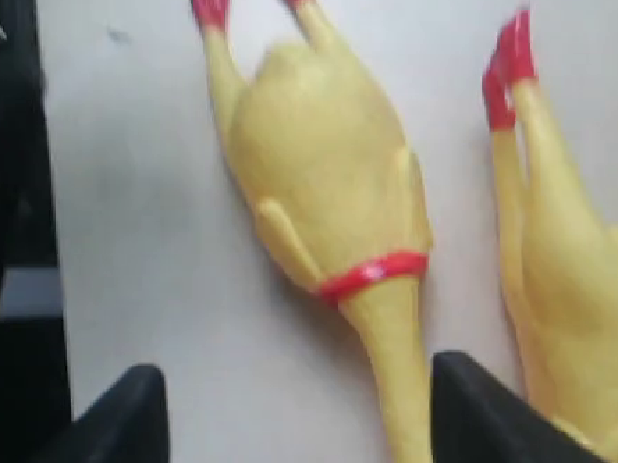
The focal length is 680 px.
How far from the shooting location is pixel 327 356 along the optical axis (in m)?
0.330

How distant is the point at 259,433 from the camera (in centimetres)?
32.1

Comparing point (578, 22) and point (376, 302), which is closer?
point (376, 302)

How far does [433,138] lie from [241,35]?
0.124 meters

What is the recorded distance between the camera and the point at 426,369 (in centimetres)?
27.6

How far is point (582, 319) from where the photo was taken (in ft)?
0.858

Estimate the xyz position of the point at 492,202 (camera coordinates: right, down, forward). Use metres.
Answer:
(0.092, -0.015, 0.349)

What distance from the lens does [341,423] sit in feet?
1.051

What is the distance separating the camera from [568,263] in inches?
10.43

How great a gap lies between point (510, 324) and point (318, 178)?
122mm

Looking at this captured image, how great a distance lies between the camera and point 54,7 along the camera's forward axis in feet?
1.312

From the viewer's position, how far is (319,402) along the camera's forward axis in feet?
1.062

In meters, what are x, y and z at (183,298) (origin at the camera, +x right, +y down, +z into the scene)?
(-0.063, 0.033, 0.342)

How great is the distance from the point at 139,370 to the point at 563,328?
0.197 m

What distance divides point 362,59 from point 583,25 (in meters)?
0.122

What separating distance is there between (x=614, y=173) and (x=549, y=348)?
0.410 feet

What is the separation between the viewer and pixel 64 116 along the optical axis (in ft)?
1.235

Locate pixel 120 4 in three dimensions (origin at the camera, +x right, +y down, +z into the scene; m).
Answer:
(-0.110, -0.133, 0.400)

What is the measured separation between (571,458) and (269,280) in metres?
0.264

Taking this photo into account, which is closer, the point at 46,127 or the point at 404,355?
the point at 404,355
